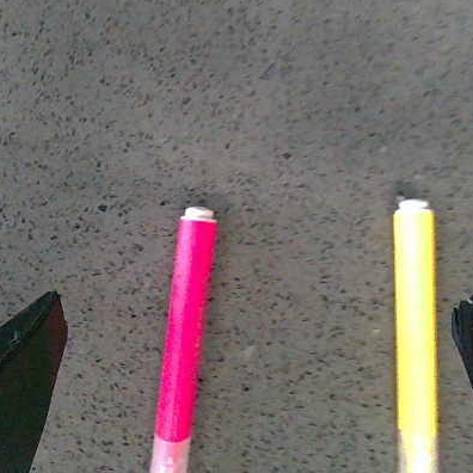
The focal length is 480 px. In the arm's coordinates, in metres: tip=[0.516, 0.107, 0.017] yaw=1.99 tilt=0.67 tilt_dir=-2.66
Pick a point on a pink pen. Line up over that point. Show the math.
Pink pen: at (194, 256)
Where the gripper would land: (239, 290)
Error right in the picture ≈ -0.019 m
Error up in the picture ≈ 0.014 m
Picture right, in the arm's axes = (cos(yaw), sin(yaw)) = (cos(1.99), sin(1.99)) = (-0.407, 0.913)
Picture up, in the arm's axes = (-sin(yaw), cos(yaw)) = (-0.913, -0.407)
Move = error right × picture right + error up × picture up = -0.019 × (-0.407, 0.913) + 0.014 × (-0.913, -0.407) = (-0.005, -0.023) m
Target = tip + move = (0.516, 0.107) + (-0.005, -0.023) = (0.511, 0.084) m
Distance to move = √((-0.005)² + (-0.023)²) = 0.024 m
Already lined up (within 0.02 m)? 0.024 ≥ 0.02, so no
